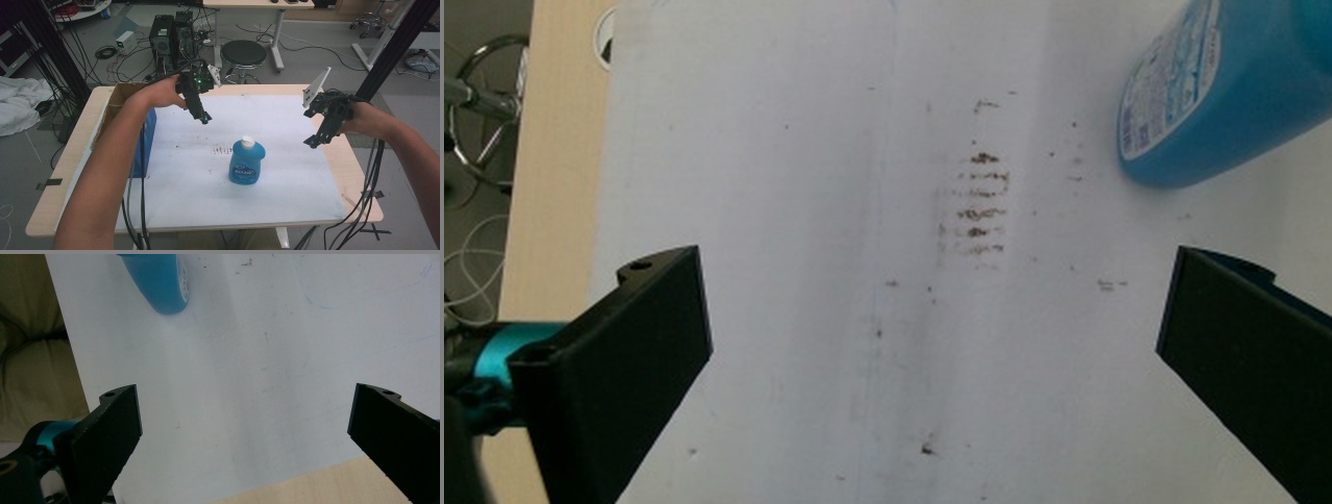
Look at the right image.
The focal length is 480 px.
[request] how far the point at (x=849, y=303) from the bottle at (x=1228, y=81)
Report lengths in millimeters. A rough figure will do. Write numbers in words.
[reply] Two hundred seventeen millimetres.
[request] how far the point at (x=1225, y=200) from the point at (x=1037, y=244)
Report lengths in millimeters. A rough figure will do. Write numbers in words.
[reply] One hundred seven millimetres.
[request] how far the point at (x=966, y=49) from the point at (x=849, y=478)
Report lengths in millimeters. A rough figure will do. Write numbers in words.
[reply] Two hundred seventy-six millimetres.
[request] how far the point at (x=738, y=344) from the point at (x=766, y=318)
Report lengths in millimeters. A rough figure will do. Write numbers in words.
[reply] Twenty-six millimetres.
